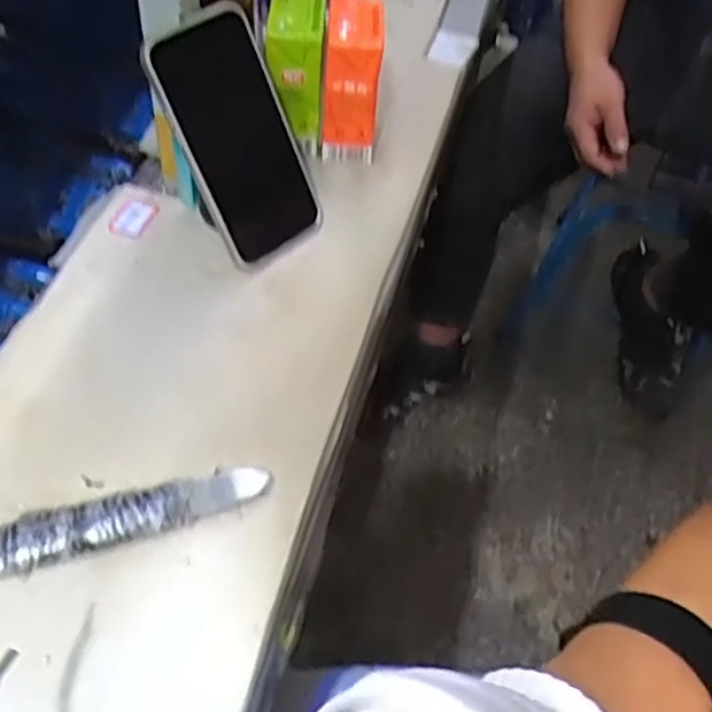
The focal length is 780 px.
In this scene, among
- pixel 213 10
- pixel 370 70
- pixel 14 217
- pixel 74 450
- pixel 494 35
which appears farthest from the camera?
pixel 494 35

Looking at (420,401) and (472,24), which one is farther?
(420,401)

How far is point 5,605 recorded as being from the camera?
40.0 cm

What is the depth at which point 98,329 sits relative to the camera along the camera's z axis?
0.506 m

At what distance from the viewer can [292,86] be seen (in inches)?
22.86

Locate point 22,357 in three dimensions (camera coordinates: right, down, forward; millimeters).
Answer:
(-211, 1, 492)

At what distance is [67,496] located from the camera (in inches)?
17.46

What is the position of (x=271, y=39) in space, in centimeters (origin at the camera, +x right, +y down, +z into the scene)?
(-6.0, -22.6, 55.8)

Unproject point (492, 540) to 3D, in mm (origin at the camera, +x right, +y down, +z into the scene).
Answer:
(214, 290, 1225)

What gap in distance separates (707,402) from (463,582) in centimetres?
68.0

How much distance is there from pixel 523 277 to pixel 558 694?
4.365ft

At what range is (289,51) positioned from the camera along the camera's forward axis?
1.830 ft

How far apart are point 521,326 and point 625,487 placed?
0.501 m

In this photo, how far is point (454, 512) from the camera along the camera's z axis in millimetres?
1238

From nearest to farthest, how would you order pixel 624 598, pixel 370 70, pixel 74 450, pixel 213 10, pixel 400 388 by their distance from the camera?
pixel 624 598 < pixel 74 450 < pixel 213 10 < pixel 370 70 < pixel 400 388

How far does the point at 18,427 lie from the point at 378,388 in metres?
0.799

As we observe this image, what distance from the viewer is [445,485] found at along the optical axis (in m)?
1.257

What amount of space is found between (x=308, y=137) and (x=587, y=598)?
0.899 metres

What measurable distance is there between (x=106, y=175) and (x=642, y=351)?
873mm

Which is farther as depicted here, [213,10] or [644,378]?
[644,378]

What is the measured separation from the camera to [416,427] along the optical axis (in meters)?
1.286

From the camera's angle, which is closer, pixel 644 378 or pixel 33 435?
pixel 33 435

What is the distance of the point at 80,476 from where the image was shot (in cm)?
45.1
